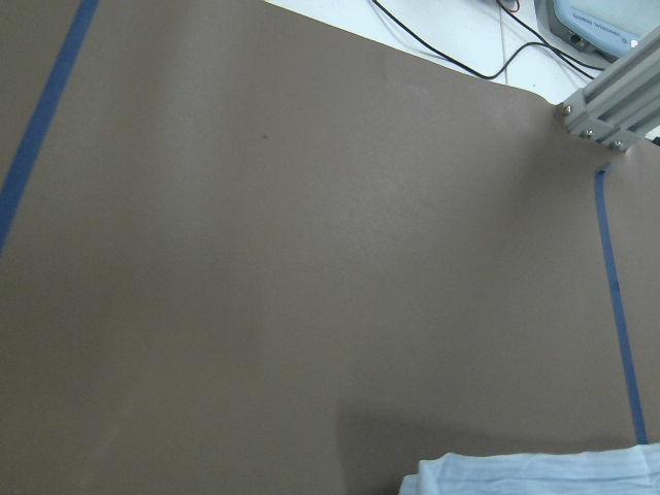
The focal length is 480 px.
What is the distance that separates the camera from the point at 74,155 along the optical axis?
26.0 centimetres

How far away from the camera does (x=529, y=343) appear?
1.034 feet

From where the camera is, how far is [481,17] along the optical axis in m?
0.613

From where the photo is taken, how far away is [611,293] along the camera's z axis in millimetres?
358

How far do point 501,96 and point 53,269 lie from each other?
0.352 metres

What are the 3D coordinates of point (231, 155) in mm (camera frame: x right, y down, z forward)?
(-60, -58, 293)

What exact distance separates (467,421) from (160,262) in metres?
0.196

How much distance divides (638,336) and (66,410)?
1.219ft

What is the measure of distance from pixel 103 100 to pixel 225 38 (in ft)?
0.313

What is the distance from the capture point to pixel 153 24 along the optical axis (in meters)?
0.310

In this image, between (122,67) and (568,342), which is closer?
(122,67)

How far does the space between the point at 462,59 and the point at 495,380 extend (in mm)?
414

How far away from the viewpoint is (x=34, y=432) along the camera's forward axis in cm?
20.9

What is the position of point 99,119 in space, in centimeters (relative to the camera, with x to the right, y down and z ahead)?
(-13.1, -7.5, 27.3)

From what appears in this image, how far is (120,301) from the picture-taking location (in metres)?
0.241

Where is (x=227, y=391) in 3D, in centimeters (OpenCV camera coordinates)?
(-5.2, 7.2, 24.2)

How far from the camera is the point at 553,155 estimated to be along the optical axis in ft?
1.291

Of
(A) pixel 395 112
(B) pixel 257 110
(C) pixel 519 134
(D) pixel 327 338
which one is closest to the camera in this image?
(D) pixel 327 338

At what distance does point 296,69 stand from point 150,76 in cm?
9.9

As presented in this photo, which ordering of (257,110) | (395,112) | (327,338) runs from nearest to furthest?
1. (327,338)
2. (257,110)
3. (395,112)

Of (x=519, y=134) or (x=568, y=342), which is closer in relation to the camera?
(x=568, y=342)

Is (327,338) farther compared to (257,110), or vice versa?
(257,110)

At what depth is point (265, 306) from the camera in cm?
26.5
